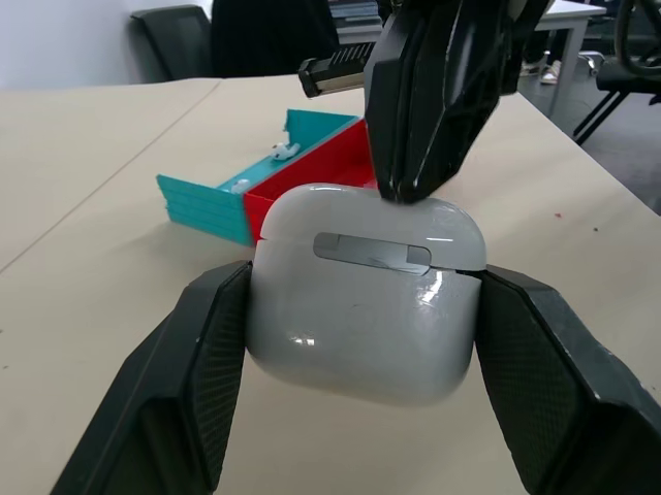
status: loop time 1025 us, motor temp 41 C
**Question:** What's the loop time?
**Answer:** The loop time is 1025 us.

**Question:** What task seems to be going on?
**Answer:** Two grippers seem to be handling a small glossy case, perhaps to open or close it.

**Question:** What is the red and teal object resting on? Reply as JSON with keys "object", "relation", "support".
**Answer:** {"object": "red and teal object", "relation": "on", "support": "table"}

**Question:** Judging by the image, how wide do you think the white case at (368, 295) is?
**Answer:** approximately 5.0cm

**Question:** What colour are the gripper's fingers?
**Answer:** Black

